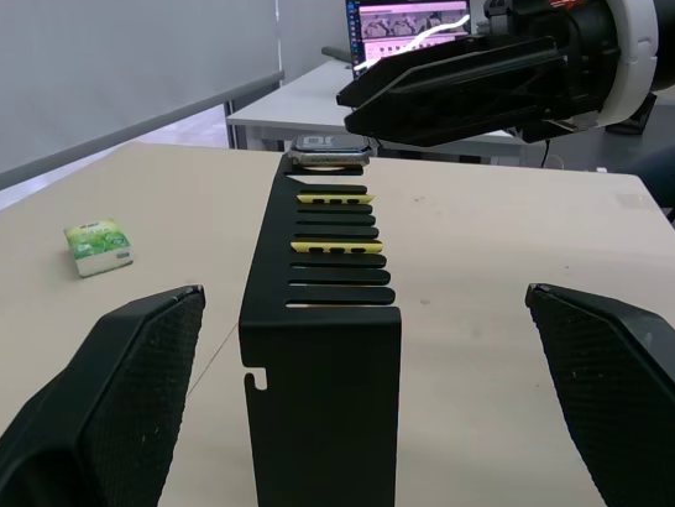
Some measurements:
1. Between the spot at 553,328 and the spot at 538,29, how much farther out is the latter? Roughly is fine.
9cm
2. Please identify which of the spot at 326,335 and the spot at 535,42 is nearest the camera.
the spot at 326,335
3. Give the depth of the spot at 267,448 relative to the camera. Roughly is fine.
14cm
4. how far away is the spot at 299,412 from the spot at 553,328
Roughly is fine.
8cm
